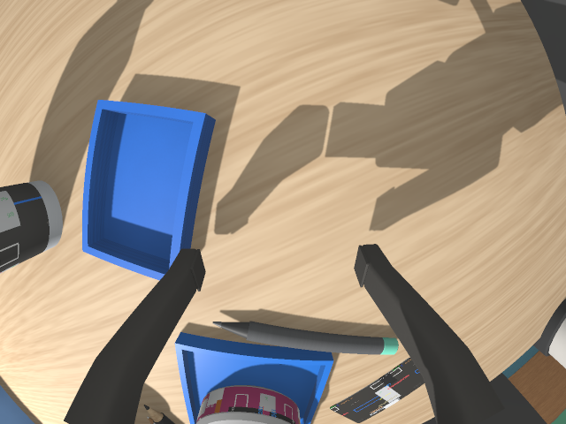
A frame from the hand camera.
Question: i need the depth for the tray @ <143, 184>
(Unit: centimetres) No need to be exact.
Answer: 13

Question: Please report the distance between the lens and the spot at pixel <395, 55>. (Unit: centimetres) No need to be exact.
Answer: 12

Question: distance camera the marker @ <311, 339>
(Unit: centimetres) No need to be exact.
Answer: 15

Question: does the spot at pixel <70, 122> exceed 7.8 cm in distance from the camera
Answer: yes

